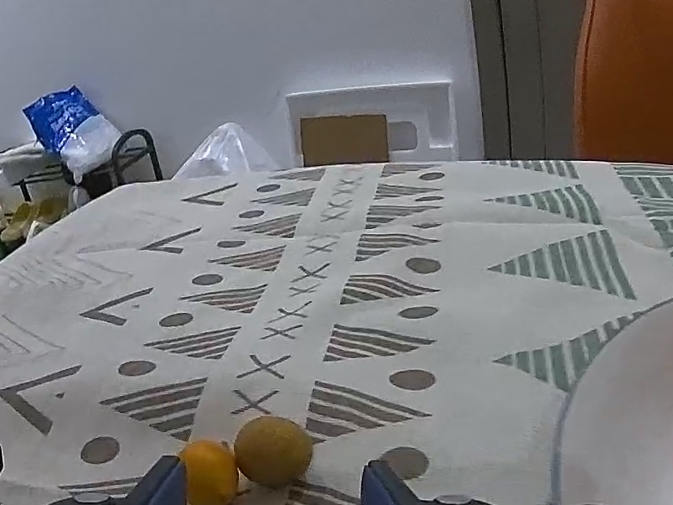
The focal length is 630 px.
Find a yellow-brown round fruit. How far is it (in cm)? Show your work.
Position in the image: (276, 450)
Opposite edges: (237, 436), (307, 466)
Size in pixels = sqrt((307 - 237)^2 + (466 - 436)^2) = 76 px
Actual size: about 2.7 cm
Distance from the camera = focal length * actual size / size in pixels = 630 * 2.7 / 76 = 22.4 cm
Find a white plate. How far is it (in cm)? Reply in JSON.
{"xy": [629, 428], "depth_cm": 17.4}
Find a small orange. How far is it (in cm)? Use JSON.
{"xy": [210, 462], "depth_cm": 21.2}
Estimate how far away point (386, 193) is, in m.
0.43
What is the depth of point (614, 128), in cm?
53.4
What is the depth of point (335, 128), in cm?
164.0
